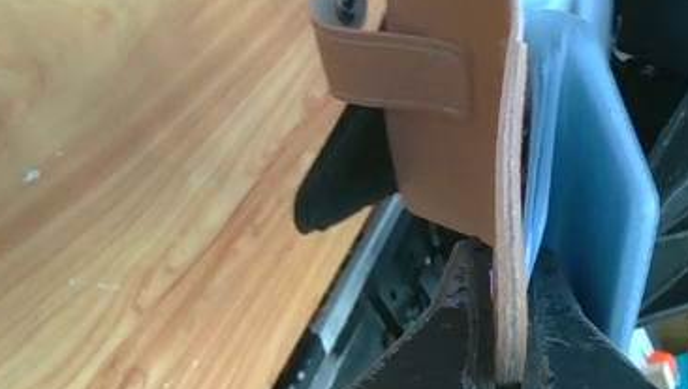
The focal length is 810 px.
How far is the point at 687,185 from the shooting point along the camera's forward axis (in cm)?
17.6

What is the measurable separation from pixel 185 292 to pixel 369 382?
11.12 inches

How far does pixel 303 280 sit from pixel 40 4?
175 millimetres

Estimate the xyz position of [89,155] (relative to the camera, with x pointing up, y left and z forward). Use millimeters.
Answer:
(16, 95, 341)

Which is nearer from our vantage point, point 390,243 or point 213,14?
point 213,14

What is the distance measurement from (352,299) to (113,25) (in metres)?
0.189

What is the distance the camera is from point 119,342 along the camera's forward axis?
0.327 metres

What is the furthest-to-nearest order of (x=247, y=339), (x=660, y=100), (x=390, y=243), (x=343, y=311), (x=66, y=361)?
(x=390, y=243) > (x=343, y=311) > (x=247, y=339) > (x=66, y=361) > (x=660, y=100)

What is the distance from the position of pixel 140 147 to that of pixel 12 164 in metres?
0.061

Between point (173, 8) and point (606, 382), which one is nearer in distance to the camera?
point (606, 382)

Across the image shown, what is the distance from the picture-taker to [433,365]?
89mm

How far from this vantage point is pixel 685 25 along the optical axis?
20.8 centimetres

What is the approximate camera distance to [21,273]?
303 millimetres

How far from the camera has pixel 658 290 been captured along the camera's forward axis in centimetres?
19.8

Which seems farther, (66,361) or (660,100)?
(66,361)

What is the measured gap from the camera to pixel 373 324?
0.470 metres

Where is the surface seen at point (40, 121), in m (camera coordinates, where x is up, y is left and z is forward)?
(0.028, 0.109, 0.327)

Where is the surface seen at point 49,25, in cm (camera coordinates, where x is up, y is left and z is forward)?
(6.6, 11.1, 34.3)

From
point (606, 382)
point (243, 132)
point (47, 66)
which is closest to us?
point (606, 382)

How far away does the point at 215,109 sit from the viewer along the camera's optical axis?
0.411m

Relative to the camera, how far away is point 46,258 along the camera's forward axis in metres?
0.313

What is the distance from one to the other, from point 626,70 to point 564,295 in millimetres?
140

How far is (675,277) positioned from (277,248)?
24.6 centimetres
